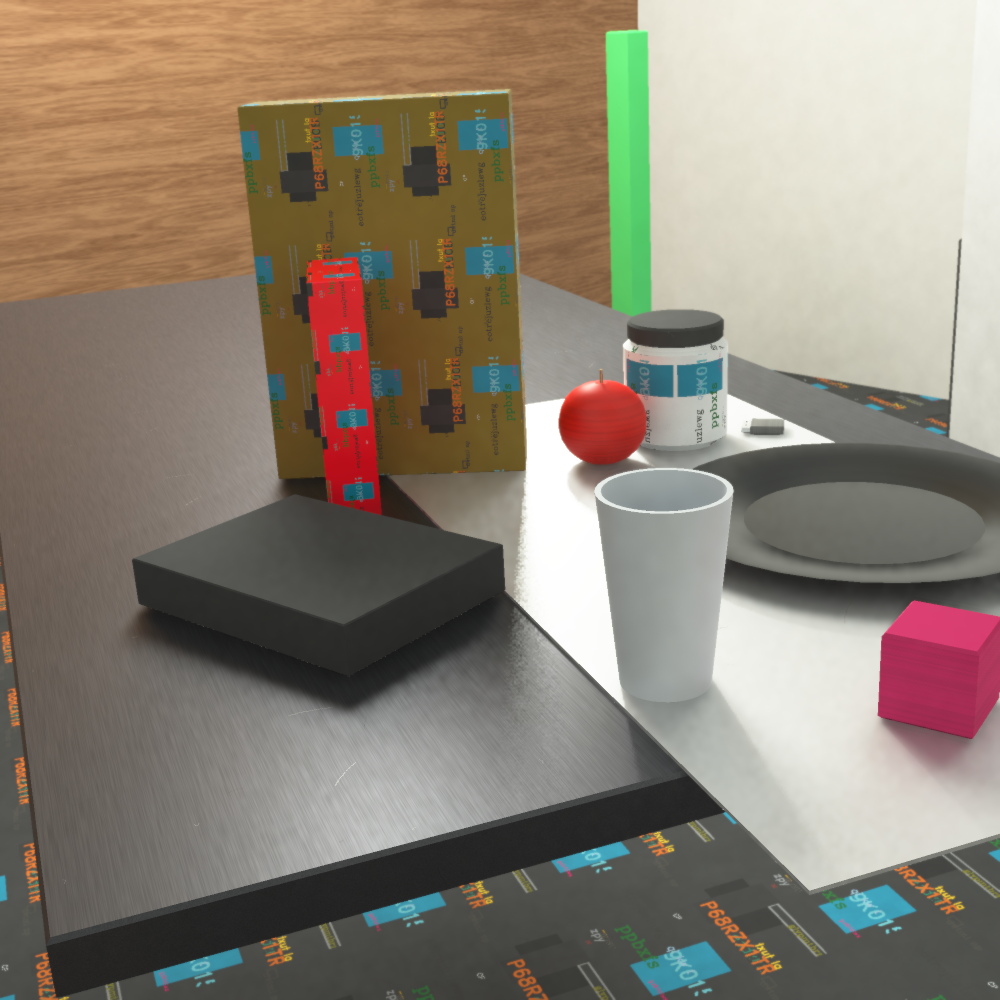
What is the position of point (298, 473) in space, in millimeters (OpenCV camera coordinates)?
(-153, -20, 1024)

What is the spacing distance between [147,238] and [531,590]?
296.5 centimetres

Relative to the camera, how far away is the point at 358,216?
956 mm

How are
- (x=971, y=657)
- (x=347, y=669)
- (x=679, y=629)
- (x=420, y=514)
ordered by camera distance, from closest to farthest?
(x=971, y=657) → (x=679, y=629) → (x=347, y=669) → (x=420, y=514)

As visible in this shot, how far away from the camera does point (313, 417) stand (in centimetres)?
100.8

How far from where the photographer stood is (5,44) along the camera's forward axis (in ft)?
10.37

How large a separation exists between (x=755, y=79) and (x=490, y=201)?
3683mm

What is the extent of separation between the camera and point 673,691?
66.1 centimetres

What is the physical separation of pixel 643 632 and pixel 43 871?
0.29m

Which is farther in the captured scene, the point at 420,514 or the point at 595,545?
the point at 420,514

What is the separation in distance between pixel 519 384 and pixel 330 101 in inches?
9.43

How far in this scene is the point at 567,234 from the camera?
4.60 m

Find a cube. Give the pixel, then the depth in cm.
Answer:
[940,668], 61.2 cm

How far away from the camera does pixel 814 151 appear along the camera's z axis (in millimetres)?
4263

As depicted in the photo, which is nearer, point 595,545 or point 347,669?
point 347,669

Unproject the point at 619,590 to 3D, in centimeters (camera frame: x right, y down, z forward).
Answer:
(5.8, 4.4, 65.1)

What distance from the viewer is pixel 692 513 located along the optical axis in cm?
62.2

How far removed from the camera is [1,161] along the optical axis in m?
3.21
